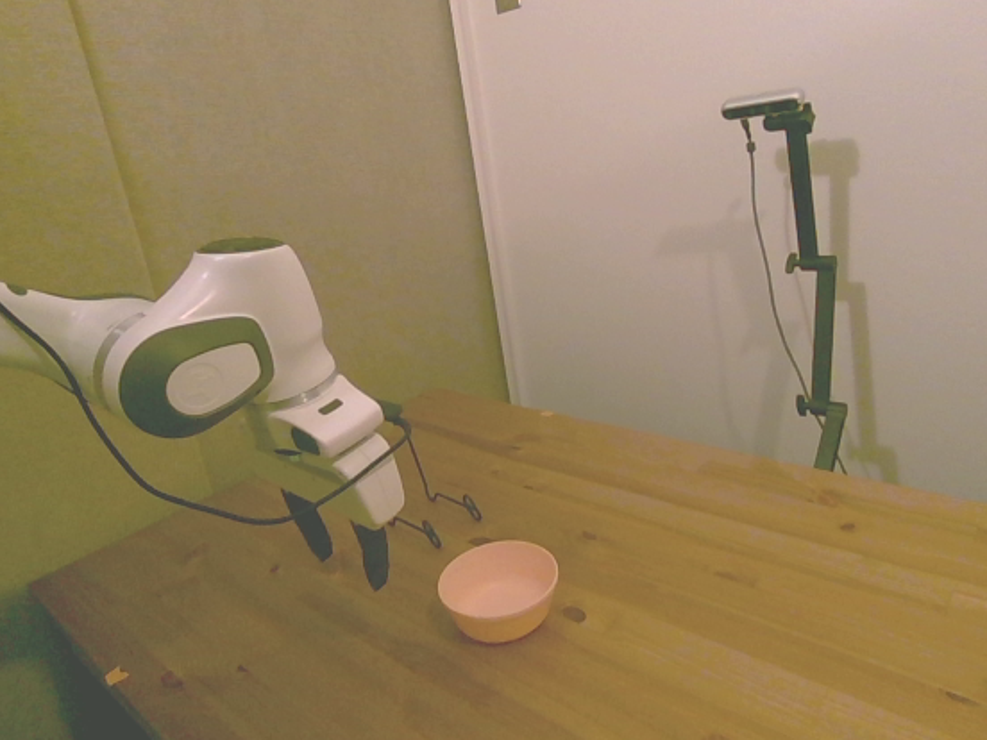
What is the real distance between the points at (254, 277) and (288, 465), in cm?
20.3
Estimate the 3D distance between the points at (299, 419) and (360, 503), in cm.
8.9
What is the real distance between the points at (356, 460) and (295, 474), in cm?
11.0
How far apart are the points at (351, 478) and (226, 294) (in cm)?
17.9
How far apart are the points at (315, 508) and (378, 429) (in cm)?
16.6
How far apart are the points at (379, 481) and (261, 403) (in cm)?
11.9
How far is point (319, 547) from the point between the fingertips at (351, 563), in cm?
4.2
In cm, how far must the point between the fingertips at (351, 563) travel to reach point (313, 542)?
4.6
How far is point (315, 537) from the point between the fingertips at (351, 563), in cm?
4.7
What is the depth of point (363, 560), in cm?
65.8
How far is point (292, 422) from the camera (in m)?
0.58
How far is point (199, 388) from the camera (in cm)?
51.0
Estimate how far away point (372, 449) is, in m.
0.59
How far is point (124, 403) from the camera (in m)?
0.50
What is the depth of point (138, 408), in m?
0.49
